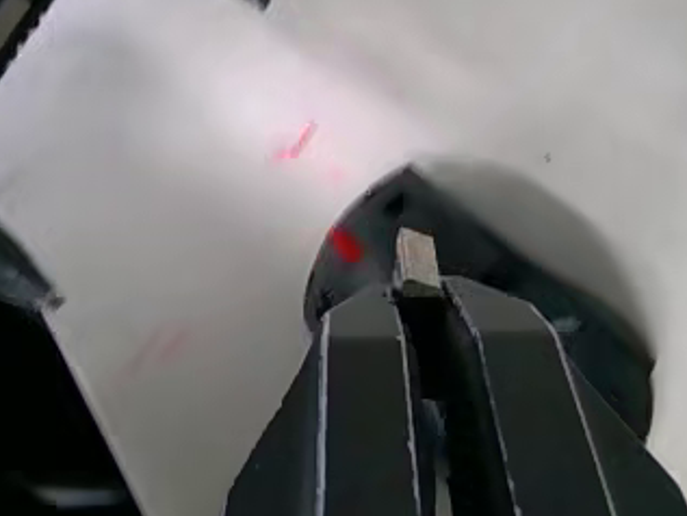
the spot at pixel x=308, y=72 distance from lens (centimeters) ... 30.3
the receiver near x=417, y=256 distance from lens (centimeters) ... 10.0
the spot at pixel x=653, y=59 distance from lens (centimeters) ... 22.3
the spot at pixel x=521, y=337 distance from lens (centimeters) ... 7.7
the spot at pixel x=421, y=243 distance from lens (centimeters) ... 10.6
